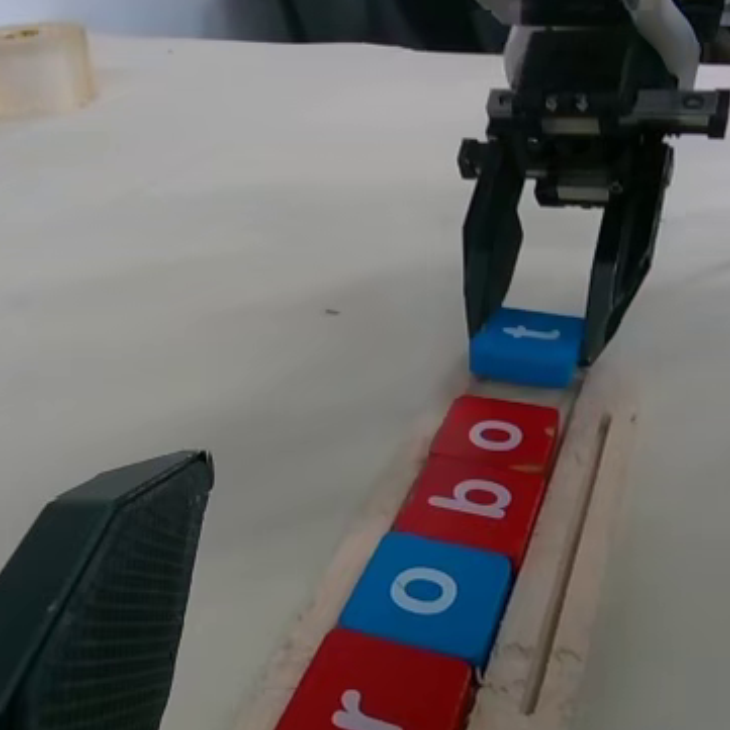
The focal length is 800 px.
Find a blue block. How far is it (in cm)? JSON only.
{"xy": [429, 593], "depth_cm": 16.0}
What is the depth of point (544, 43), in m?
0.235
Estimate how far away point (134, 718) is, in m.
0.075
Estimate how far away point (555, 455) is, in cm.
20.8
